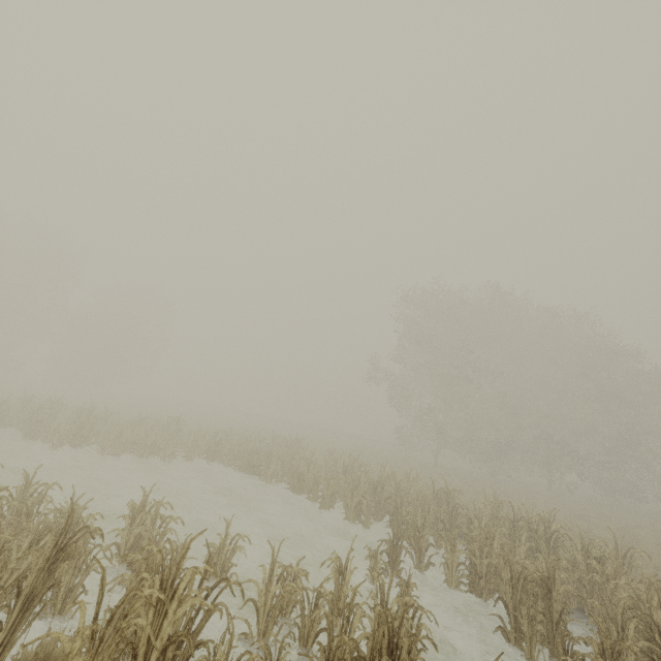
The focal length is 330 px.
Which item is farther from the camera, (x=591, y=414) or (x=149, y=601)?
(x=591, y=414)

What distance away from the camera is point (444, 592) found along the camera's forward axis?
8898 mm

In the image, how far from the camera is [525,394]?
29.8 m

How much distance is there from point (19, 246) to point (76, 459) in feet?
109

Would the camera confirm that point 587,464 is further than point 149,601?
Yes

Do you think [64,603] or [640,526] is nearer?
[64,603]

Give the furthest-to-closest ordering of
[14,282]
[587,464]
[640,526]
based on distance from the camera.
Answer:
[14,282] → [587,464] → [640,526]

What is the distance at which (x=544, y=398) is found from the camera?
1208 inches

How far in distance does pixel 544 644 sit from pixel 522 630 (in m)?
0.76

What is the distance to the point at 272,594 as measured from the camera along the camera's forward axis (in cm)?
548

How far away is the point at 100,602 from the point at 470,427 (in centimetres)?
3059

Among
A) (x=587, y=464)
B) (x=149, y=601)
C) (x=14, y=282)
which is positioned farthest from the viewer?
(x=14, y=282)

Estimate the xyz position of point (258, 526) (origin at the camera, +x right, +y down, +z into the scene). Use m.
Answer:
(-2.56, 6.98, 11.78)

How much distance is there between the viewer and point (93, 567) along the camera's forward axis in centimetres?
543

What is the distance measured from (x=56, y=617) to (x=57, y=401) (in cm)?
1648

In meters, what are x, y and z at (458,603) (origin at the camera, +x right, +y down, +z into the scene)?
(3.25, 6.96, 8.42)

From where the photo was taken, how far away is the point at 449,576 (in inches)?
341

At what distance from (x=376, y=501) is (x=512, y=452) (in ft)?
59.8

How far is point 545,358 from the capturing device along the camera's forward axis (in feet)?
94.9

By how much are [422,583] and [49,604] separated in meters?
8.57

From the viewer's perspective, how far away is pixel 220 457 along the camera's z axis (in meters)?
18.0
